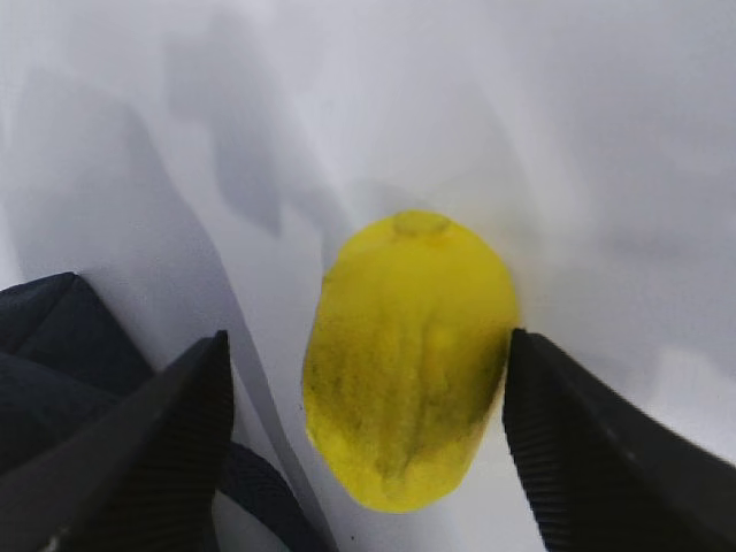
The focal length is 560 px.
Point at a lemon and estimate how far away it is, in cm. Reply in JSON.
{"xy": [408, 358], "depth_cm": 10.7}
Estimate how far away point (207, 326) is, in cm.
21.7
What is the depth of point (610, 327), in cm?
12.2
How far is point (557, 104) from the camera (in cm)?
11.9
